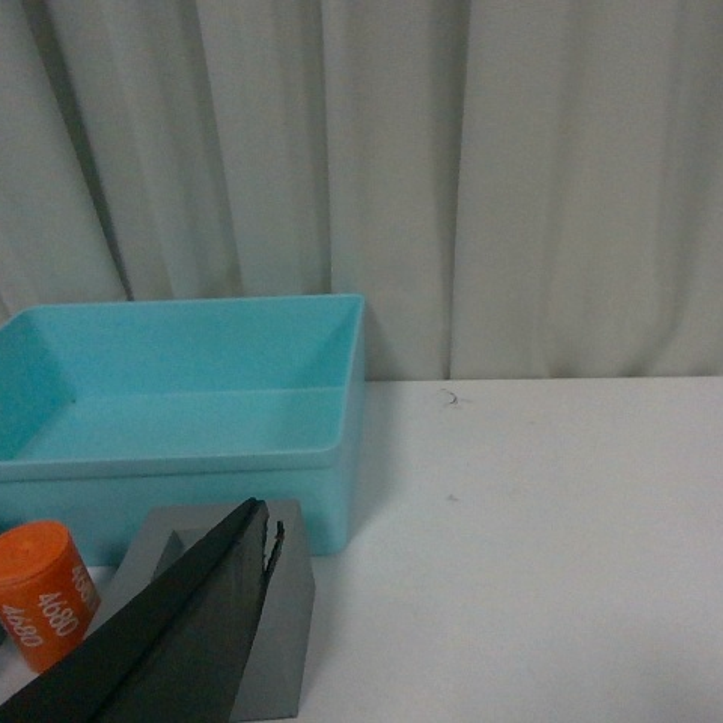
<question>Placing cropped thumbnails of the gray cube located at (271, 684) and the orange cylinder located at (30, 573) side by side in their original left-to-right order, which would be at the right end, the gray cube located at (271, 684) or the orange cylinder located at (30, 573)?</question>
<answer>The gray cube.</answer>
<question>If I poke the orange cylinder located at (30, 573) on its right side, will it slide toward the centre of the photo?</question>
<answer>No.</answer>
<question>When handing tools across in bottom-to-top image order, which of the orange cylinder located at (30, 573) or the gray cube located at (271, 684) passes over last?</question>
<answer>The orange cylinder.</answer>
